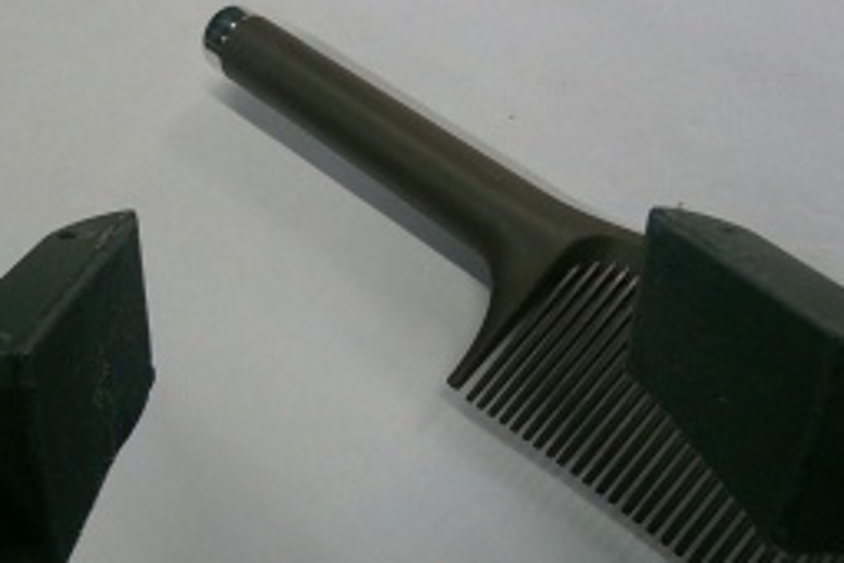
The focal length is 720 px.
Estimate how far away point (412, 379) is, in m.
0.152
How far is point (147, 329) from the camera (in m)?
0.099
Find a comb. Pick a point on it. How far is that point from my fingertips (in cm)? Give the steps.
Where the fingertips would meet: pixel (396, 313), depth: about 11.2 cm
Comb: pixel (544, 379), depth: about 14.1 cm
Ahead = object depth - fingertip depth = 14.1 - 11.2 = 2.9 cm
Right of the fingertips: about 3.1 cm
Down from the fingertips: about 1.5 cm
Total distance = sqrt(ahead^2 + right^2 + down^2) = sqrt(2.9^2 + 3.1^2 + 1.5^2) = 4.5 cm
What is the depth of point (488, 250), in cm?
15.2
